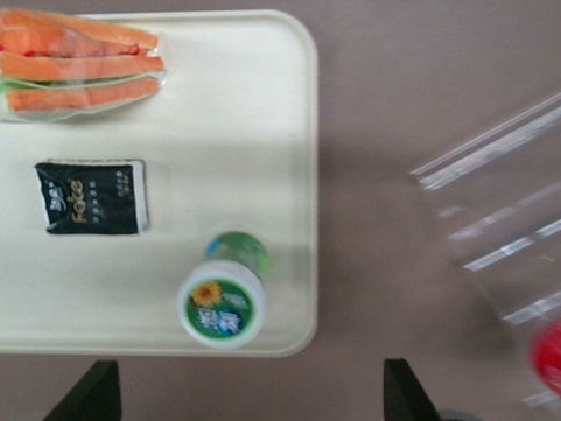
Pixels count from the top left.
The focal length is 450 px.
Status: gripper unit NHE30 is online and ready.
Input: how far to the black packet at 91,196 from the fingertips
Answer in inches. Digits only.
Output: 8.7
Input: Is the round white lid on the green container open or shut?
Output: shut
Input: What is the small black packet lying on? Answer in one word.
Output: tray
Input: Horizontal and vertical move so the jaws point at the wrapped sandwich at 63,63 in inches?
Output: 4.5 to the left, then 4.8 up
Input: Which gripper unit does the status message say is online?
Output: NHE30
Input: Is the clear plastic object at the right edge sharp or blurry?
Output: blurry
